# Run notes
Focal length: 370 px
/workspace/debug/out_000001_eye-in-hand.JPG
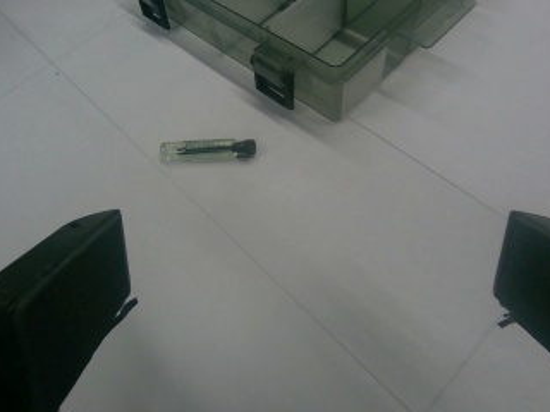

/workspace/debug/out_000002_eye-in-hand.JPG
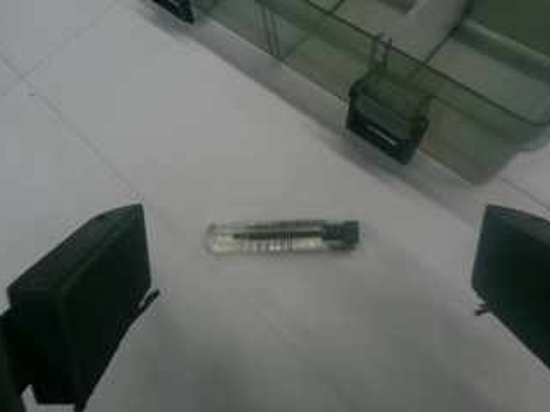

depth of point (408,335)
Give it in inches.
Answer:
4.7
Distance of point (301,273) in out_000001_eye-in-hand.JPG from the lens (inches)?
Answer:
6.7
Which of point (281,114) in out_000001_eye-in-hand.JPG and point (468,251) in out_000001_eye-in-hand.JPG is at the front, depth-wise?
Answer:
point (468,251) in out_000001_eye-in-hand.JPG
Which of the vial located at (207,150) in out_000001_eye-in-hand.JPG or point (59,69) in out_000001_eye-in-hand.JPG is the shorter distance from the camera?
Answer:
vial located at (207,150) in out_000001_eye-in-hand.JPG
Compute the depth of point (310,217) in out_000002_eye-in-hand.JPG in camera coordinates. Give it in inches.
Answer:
5.4
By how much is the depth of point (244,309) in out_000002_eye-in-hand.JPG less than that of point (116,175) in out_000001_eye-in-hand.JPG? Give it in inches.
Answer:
3.2
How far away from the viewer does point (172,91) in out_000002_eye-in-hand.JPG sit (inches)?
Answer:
6.5
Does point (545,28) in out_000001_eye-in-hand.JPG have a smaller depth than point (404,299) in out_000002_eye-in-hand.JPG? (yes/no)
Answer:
no
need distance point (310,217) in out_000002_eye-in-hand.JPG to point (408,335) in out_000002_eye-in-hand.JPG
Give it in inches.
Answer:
2.0
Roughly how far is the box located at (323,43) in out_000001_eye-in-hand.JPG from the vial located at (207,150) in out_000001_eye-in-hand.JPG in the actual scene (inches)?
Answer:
4.0
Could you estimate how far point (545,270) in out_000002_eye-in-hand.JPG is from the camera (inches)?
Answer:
2.7
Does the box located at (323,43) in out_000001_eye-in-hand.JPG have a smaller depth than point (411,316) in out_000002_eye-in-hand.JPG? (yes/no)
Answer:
no
